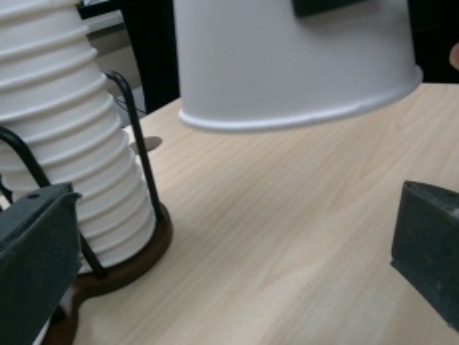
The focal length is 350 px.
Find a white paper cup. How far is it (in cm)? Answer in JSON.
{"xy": [280, 69], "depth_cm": 11.1}
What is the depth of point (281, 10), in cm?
10.5
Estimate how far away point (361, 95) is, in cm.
11.2
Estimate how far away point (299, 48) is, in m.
0.108
